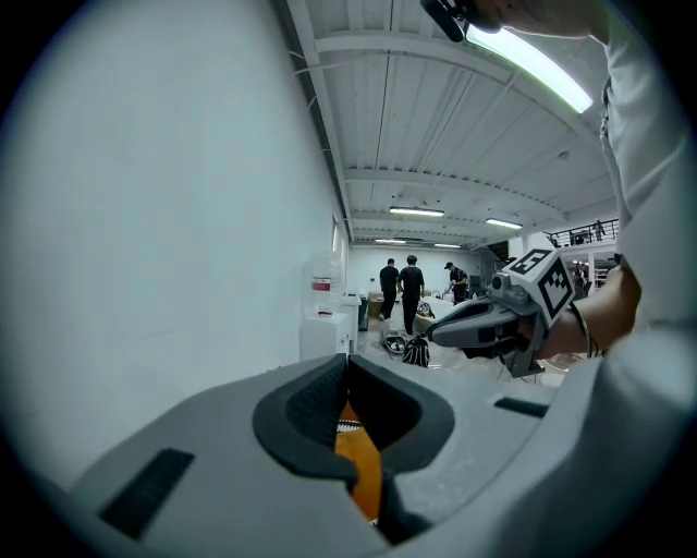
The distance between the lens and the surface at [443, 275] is 4.78m.
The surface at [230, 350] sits 0.56m from the camera.
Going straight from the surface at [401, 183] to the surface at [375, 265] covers 2.81m.
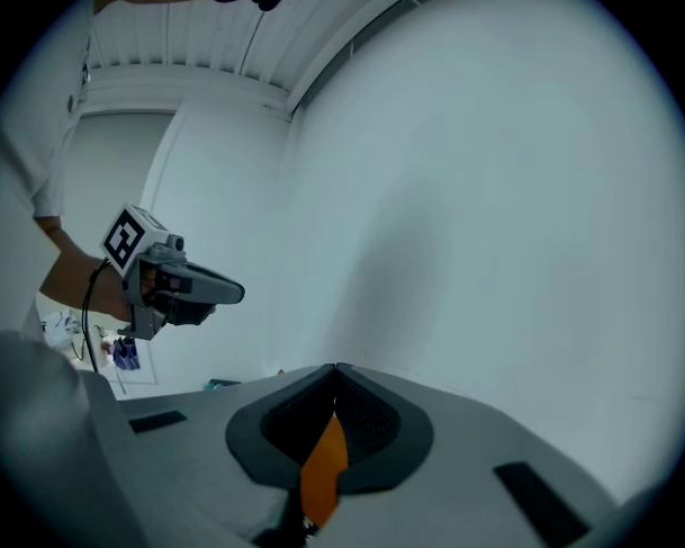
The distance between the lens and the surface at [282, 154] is 1.30m.
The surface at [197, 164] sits 0.92m from the camera.
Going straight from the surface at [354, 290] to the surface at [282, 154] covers 1.45m.
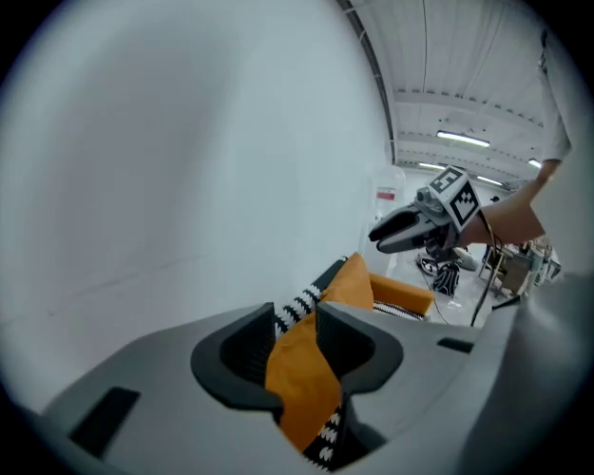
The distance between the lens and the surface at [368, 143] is 1.14m.
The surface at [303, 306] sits 0.55m from the camera.
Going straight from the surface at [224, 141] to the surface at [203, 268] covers 0.26m.
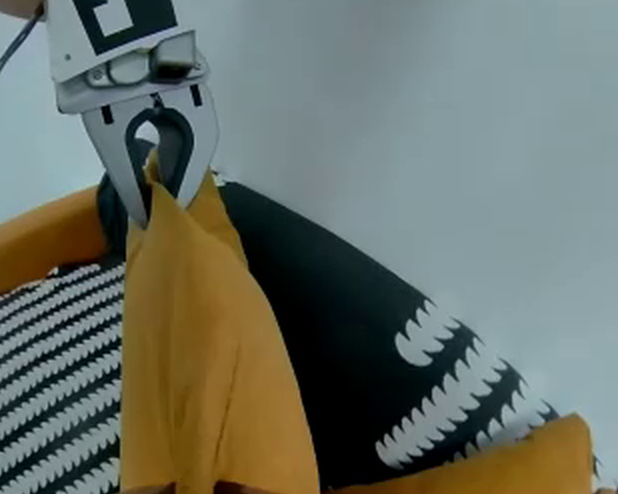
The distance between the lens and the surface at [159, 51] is 0.16m.
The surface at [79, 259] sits 0.68m from the camera.
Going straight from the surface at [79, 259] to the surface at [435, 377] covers 0.85m.
